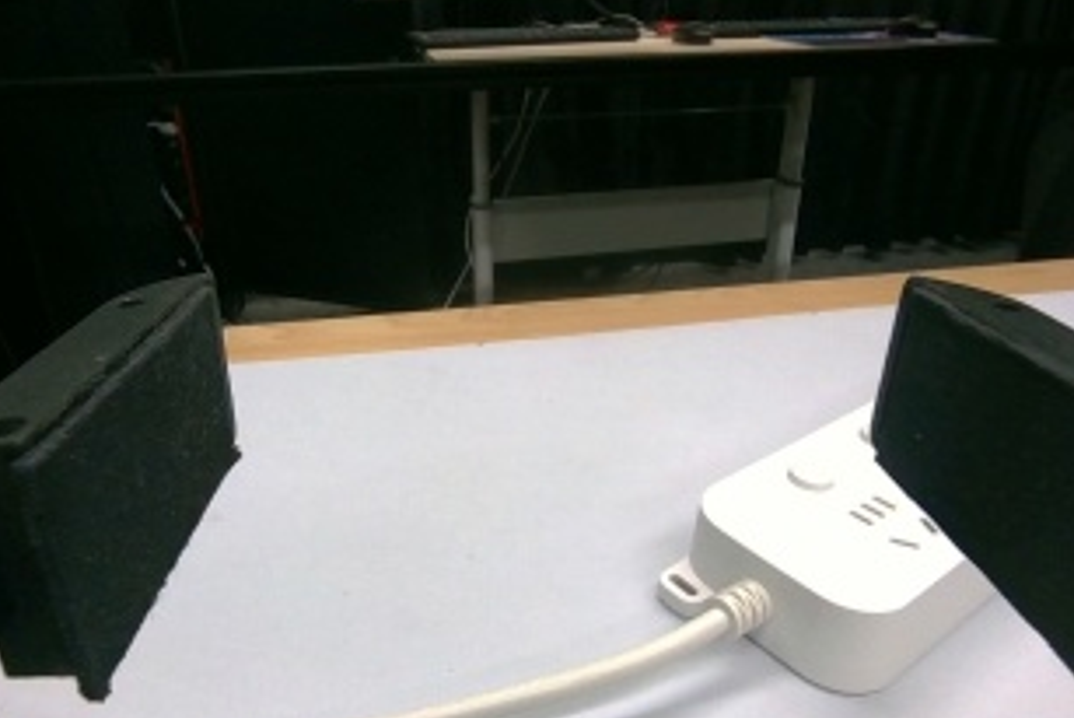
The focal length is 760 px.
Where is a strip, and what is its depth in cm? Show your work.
Position in the image: (830, 565)
Edge pixels: (745, 471), (886, 683)
Span in the image = √((886 - 745)² + (683 - 471)²) = 255 px
Actual span ≈ 7.3 cm
Distance = focal length · actual span / span in the image = 760 · 7.3 / 255 = 21.8 cm
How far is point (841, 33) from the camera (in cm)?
147.2
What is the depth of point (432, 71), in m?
1.050
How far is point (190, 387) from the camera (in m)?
0.086
